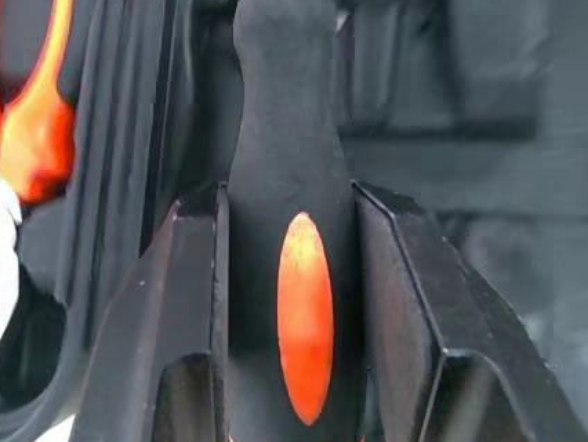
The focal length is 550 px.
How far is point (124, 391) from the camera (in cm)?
5.5
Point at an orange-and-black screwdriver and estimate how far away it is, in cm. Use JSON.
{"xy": [293, 310], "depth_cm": 7.7}
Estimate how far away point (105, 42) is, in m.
0.138
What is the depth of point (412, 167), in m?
0.126
